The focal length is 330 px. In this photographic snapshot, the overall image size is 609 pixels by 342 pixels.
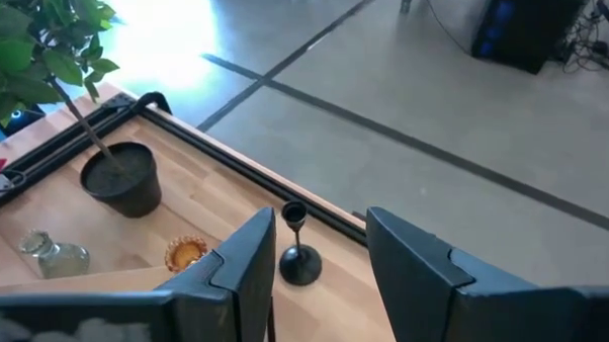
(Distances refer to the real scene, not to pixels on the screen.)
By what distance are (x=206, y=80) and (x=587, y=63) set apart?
2765 mm

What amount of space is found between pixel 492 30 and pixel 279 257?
2.453 meters

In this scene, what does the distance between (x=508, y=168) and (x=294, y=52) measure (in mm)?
1691

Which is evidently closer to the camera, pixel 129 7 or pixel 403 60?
pixel 403 60

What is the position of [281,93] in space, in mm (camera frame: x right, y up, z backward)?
(-157, 530, -2266)

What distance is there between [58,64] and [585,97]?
280.4 centimetres

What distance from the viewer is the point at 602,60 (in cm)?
241.2

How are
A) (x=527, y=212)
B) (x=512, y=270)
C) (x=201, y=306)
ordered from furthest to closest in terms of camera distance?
(x=527, y=212) > (x=512, y=270) > (x=201, y=306)

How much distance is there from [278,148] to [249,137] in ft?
0.680

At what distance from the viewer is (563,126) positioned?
6.593 feet

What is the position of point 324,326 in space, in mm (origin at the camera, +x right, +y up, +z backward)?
(29, -227, -484)

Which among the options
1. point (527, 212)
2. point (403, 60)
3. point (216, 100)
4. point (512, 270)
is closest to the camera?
point (512, 270)

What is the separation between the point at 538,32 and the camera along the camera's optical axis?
7.082 ft

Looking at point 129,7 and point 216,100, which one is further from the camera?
point 129,7

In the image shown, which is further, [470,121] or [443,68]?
[443,68]

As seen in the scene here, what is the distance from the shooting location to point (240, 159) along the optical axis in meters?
0.676

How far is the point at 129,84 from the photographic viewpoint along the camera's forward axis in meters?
2.405

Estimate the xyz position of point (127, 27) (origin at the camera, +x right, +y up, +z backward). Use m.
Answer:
(-1.622, 1.314, -2.973)

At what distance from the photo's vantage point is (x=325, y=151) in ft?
6.271

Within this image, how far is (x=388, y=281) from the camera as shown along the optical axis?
9.1cm

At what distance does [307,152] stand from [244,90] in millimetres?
745

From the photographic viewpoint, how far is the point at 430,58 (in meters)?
2.496

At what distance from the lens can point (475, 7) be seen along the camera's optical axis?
2.973m
